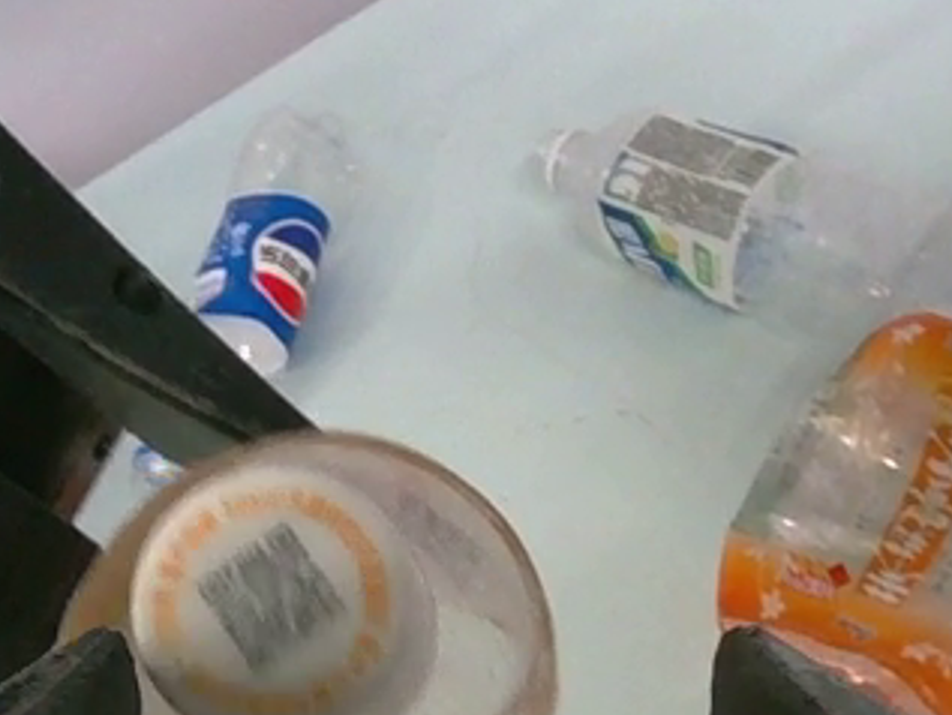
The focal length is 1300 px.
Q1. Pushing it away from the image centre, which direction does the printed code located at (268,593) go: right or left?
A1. left

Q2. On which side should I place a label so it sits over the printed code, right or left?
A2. left

